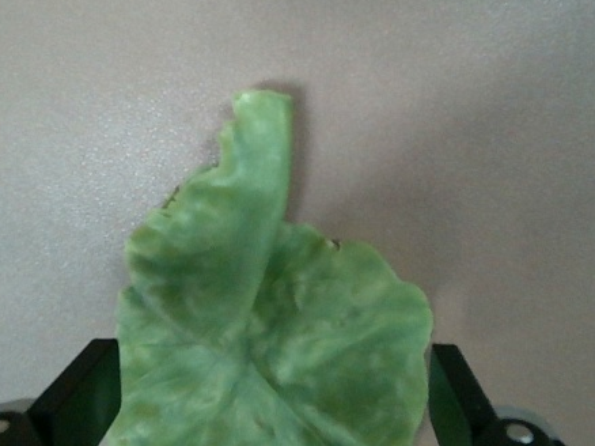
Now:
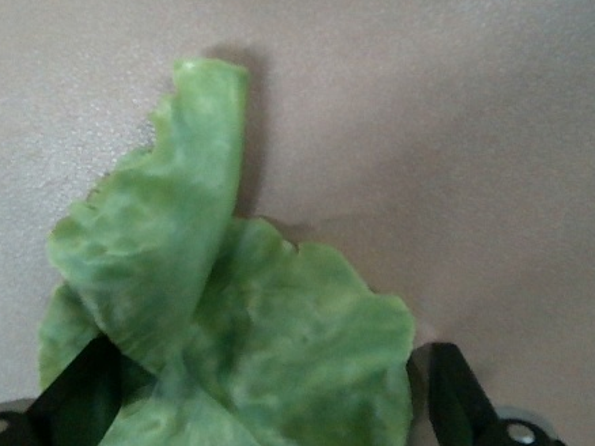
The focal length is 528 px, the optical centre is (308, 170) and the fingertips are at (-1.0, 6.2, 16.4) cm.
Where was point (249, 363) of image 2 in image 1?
[294, 345]
